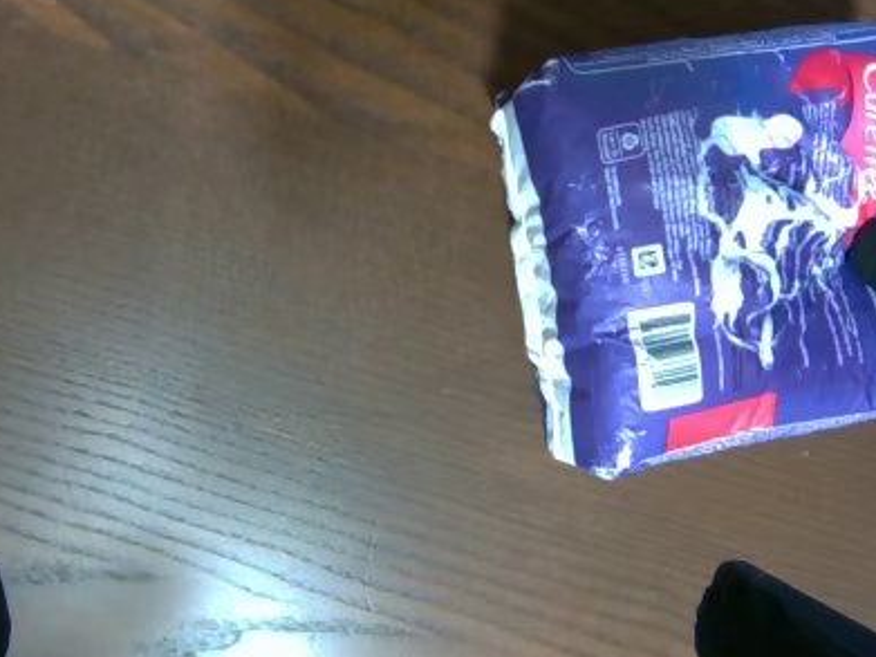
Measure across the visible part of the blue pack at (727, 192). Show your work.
Physical size ≈ 12.3 cm
Edge pixels: (706, 39), (763, 438)
Size in the image = √((763 − 706)² + (438 − 39)²) = 403 px
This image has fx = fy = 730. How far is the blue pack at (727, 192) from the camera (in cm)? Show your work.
Distance = focal length × physical size / size in the image = 730 × 12.3 / 403 = 22.3 cm
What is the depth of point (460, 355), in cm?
27.4
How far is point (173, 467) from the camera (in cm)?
27.4
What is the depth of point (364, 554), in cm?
28.5
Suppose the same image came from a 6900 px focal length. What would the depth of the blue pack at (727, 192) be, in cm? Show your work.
Distance = focal length × physical size / size in the image = 6900 × 12.3 / 403 = 210.6 cm
